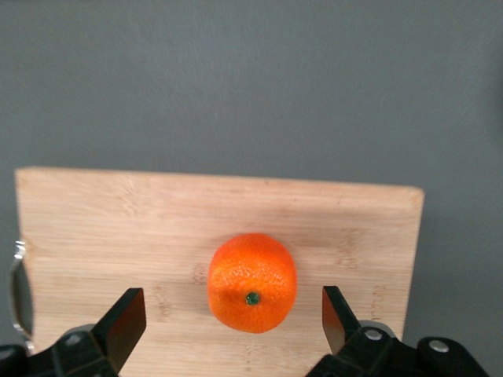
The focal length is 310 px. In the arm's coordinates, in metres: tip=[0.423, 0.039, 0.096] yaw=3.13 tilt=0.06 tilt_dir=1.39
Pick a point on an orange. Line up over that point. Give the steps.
Orange: at (252, 274)
Going straight down, the gripper lands at: (239, 275)
Gap right in the image ≈ 0.009 m
Gap up in the image ≈ 0.001 m
Image right, in the arm's axes = (cos(yaw), sin(yaw)) = (cos(3.13), sin(3.13)) = (-1.000, 0.012)
Image up, in the arm's axes = (-sin(yaw), cos(yaw)) = (-0.012, -1.000)
Move = gap right × image right + gap up × image up = 0.009 × (-1.000, 0.012) + 0.001 × (-0.012, -1.000) = (-0.009, -0.001) m
Target = tip + move = (0.423, 0.039) + (-0.009, -0.001) = (0.414, 0.038) m
Distance to move = √((-0.009)² + (-0.001)²) = 0.009 m
Lined up to begin with (within 0.02 m)? 0.009 < 0.02, so yes
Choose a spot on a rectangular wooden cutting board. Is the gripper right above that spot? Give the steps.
Rectangular wooden cutting board: at (104, 232)
Going straight down, the gripper lands at: (239, 275)
Gap right in the image ≈ -0.116 m
Gap up in the image ≈ 0.018 m
Image right, in the arm's axes = (cos(yaw), sin(yaw)) = (cos(3.13), sin(3.13)) = (-1.000, 0.012)
Image up, in the arm's axes = (-sin(yaw), cos(yaw)) = (-0.012, -1.000)
Move = gap right × image right + gap up × image up = -0.116 × (-1.000, 0.012) + 0.018 × (-0.012, -1.000) = (0.116, -0.019) m
Target = tip + move = (0.423, 0.039) + (0.116, -0.019) = (0.539, 0.020) m
Distance to move = √(0.116² + (-0.019)²) = 0.118 m
Lined up (within 0.02 m)? 0.118 ≥ 0.02, so no
